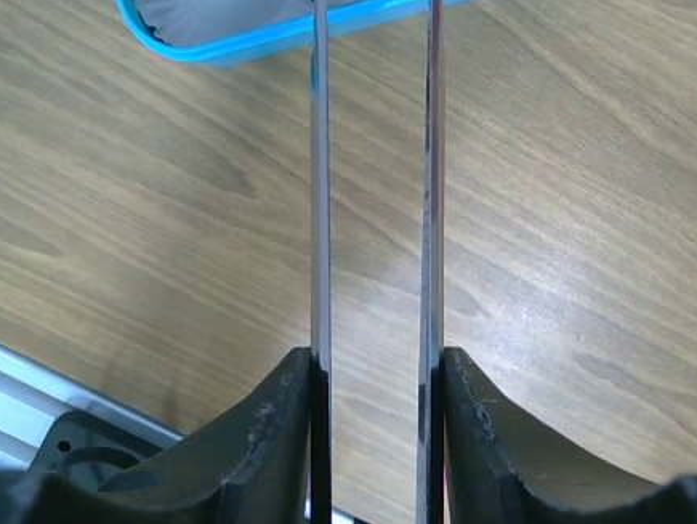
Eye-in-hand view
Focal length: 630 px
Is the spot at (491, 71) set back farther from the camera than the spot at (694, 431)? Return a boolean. false
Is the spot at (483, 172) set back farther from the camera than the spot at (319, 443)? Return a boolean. true
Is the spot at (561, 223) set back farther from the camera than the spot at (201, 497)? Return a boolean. true
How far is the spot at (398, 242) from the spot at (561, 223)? 3.0in
